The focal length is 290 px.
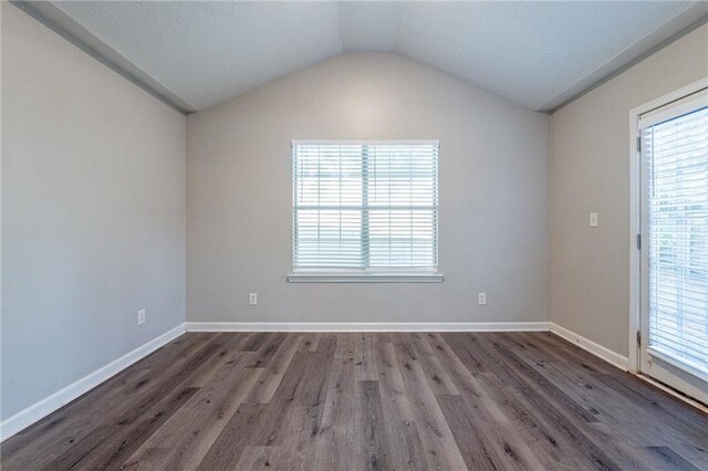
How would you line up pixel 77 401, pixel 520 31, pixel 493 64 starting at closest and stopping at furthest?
pixel 77 401 < pixel 520 31 < pixel 493 64

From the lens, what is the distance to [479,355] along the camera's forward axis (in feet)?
8.42

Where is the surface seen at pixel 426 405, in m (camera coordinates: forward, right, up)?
(1.83, 0.46, -1.08)

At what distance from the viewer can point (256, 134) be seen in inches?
124

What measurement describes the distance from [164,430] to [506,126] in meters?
3.87

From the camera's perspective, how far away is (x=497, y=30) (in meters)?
2.33

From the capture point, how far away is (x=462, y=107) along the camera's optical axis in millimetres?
3166

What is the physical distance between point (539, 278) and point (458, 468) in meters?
2.48

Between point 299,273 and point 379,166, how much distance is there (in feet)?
4.83

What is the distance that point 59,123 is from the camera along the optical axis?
1.85m

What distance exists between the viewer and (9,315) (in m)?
1.59

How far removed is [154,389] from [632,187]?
3891mm

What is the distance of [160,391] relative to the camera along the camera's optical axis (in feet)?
6.61

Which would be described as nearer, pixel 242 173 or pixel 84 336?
pixel 84 336

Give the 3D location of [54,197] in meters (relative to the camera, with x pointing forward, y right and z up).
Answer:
(1.82, -1.89, 0.24)

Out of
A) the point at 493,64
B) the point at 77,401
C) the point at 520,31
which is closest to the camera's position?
the point at 77,401

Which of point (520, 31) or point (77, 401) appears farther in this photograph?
point (520, 31)

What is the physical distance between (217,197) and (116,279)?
1226mm

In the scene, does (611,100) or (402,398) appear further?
(611,100)

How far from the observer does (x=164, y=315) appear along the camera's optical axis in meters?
2.85

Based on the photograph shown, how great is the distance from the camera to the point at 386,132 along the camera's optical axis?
10.4 feet

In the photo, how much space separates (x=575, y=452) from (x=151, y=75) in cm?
383

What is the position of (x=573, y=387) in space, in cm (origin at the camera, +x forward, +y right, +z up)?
(205, 155, -108)
